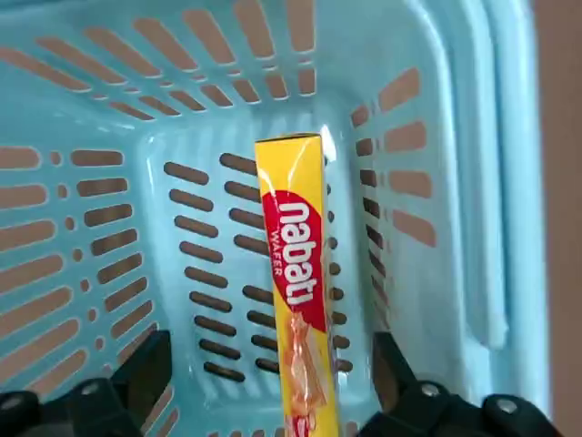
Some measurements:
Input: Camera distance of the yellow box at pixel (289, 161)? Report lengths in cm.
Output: 18.3 cm
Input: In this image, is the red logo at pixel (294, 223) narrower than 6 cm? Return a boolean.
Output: true
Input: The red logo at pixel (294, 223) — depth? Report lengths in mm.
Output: 186 mm
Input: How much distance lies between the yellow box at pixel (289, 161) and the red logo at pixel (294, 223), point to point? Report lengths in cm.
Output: 3.2 cm
